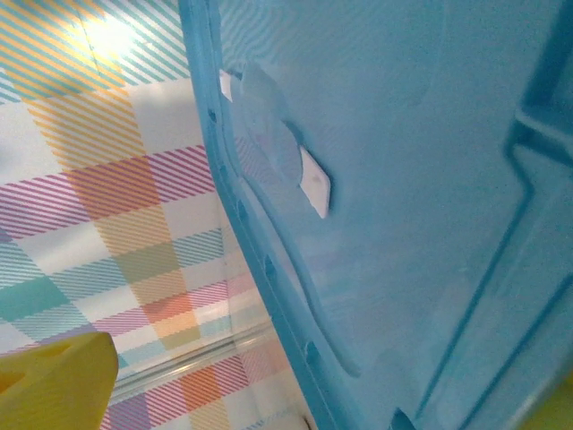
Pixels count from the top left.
<question>How far does the blue lid sit to either side of the jaws? Reply in plain English.</question>
<answer>I need to move sideways to line up with the blue lid, and the move is 4.5 cm right.</answer>
<question>How much reach is still needed along the approach axis to get level with the blue lid? Reply in plain English.</question>
<answer>The approach depth from the fingertips to the blue lid is about 2.8 cm.</answer>
